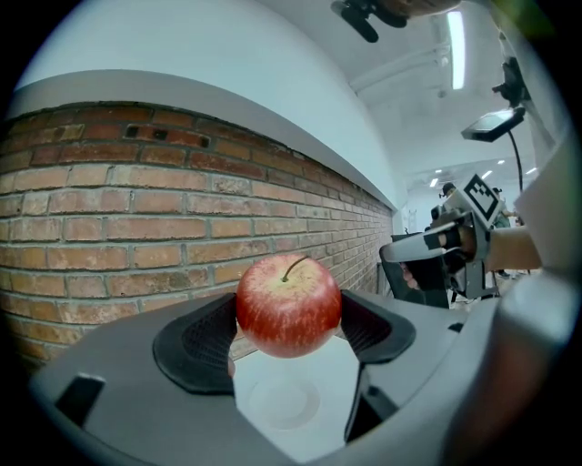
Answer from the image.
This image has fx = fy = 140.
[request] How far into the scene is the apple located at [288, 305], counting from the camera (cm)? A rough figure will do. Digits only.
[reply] 6
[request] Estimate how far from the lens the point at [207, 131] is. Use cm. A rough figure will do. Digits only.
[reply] 29
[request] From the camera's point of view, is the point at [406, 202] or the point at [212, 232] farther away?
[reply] point at [406, 202]
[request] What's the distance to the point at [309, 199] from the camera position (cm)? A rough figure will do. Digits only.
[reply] 56
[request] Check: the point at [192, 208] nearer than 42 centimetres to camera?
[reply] yes
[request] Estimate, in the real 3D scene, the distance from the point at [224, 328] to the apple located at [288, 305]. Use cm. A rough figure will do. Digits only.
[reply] 4
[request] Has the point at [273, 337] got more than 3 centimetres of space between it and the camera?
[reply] yes
